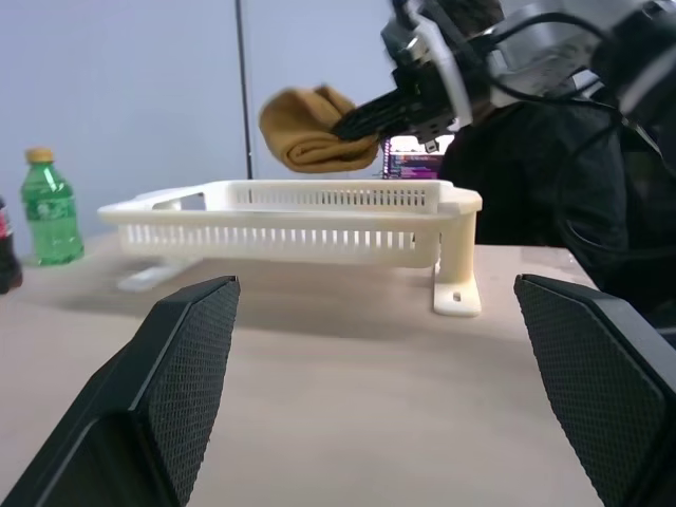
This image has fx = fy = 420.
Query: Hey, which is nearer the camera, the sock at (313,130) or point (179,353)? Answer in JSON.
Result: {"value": "point (179,353)"}
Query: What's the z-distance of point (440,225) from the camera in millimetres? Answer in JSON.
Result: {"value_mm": 331}
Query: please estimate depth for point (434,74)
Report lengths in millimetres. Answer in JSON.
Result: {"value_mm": 300}
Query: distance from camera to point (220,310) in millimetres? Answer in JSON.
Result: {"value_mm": 90}
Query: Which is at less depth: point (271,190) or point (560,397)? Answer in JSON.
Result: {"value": "point (560,397)"}
